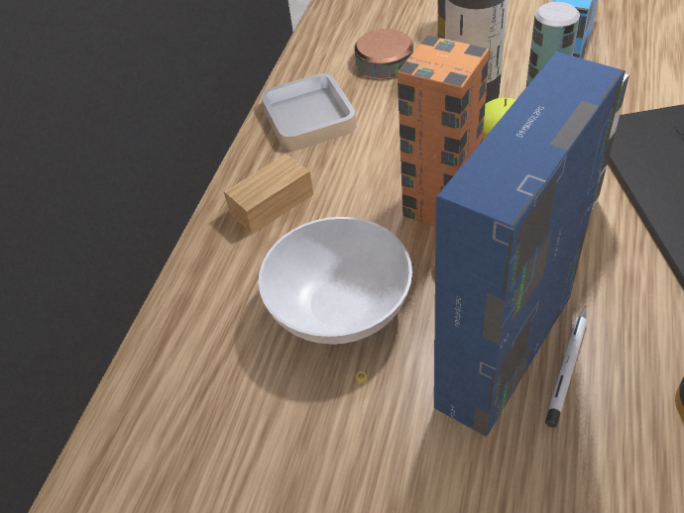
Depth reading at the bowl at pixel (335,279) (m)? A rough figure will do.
Close to 0.79 meters.
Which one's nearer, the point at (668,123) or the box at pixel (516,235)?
Going with the box at pixel (516,235).
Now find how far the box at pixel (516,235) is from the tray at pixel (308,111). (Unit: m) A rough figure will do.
The distance is about 0.59 meters.
